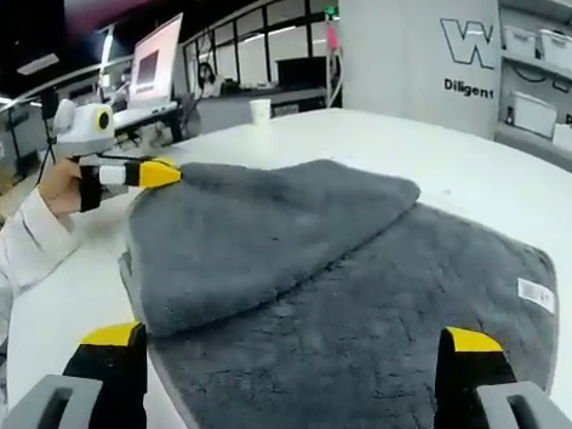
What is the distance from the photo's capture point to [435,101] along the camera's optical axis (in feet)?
6.730

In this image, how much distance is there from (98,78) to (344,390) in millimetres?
6770

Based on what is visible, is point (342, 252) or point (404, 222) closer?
point (342, 252)

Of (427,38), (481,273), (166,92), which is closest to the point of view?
(481,273)

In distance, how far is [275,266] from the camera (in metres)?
0.216

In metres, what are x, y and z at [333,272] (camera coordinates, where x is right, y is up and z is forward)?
(0.042, -0.051, 0.219)

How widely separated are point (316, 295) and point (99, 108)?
324 millimetres

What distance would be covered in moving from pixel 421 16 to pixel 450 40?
0.377 metres

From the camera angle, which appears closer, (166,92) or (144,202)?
(144,202)

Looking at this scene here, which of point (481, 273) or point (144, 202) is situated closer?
point (481, 273)

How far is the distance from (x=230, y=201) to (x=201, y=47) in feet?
22.610

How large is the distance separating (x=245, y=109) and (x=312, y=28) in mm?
2212

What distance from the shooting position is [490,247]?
216mm

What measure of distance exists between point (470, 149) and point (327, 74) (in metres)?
2.386

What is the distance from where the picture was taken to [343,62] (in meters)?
2.360

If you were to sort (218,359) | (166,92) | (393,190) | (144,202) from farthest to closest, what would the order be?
1. (166,92)
2. (393,190)
3. (144,202)
4. (218,359)

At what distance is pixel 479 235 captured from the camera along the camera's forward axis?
23.8 cm

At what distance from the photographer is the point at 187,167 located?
0.276 meters

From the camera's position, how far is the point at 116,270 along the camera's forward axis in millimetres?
232

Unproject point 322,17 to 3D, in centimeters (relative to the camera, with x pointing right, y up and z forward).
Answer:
(55.3, 290.7, 294.3)

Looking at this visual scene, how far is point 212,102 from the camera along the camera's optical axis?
2.574 m

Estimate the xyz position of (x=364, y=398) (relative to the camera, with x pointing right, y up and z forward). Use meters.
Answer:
(0.047, -0.110, 0.120)

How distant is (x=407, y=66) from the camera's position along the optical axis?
2065 mm
